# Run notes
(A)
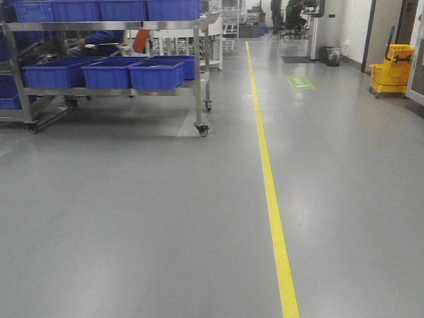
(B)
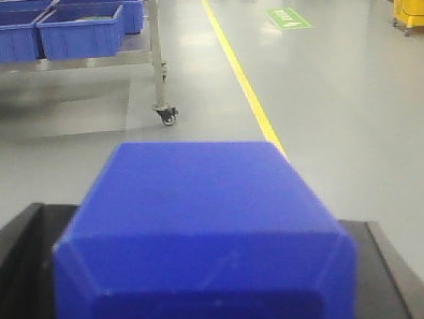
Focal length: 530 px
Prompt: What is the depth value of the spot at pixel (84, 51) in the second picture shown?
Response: The estimated depth of the spot at pixel (84, 51) in the second picture shown from the camera is 7.4 feet.

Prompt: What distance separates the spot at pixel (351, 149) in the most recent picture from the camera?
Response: The estimated depth of the spot at pixel (351, 149) in the most recent picture from the camera is 7.5 feet.

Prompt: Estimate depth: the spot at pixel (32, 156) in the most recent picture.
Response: The camera sees the spot at pixel (32, 156) in the most recent picture at a depth of 7.9 feet.

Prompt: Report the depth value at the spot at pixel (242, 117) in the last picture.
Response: The scene depth at the spot at pixel (242, 117) in the last picture is 8.5 feet.

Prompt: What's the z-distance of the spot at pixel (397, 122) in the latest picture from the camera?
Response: The spot at pixel (397, 122) in the latest picture appears at a camera distance of 8.1 feet.

